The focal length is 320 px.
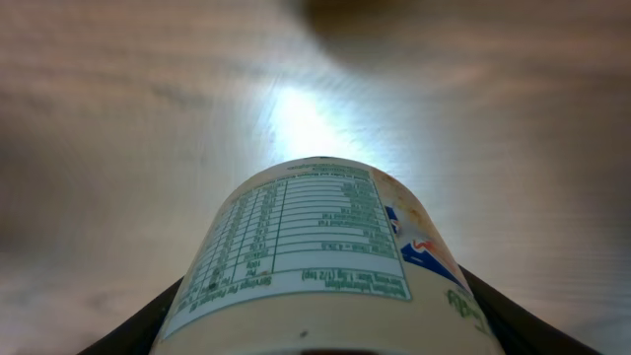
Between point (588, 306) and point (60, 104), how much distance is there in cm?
38.1

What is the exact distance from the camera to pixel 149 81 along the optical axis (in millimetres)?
167

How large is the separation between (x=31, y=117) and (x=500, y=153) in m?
0.27

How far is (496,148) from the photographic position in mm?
167

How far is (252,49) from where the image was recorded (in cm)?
15.1

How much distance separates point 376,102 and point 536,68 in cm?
7.1

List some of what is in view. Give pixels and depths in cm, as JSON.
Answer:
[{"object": "white container", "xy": [315, 257], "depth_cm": 5.9}]

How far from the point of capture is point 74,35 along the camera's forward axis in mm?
157

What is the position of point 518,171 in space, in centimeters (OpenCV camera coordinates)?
(11.2, -0.3, 17.3)

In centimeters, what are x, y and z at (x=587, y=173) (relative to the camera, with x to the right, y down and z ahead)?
(14.6, -0.2, 16.9)

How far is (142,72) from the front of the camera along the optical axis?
164 millimetres

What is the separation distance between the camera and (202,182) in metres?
0.21

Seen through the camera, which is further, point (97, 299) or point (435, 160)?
point (97, 299)

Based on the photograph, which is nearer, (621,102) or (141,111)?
(621,102)

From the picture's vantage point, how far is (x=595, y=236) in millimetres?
194

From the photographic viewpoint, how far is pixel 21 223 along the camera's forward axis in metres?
0.26

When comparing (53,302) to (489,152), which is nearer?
(489,152)

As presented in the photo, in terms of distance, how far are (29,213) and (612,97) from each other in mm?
380
